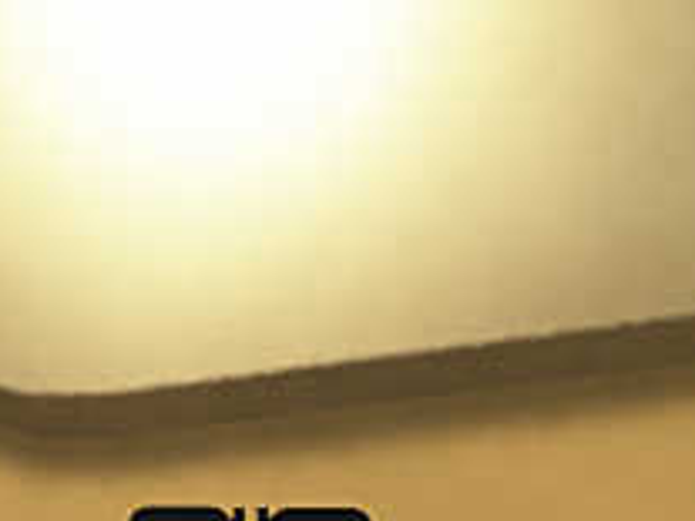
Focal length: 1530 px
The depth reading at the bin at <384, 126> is 10.3 in.
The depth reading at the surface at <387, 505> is 10.4 in.
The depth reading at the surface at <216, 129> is 10.2 in.
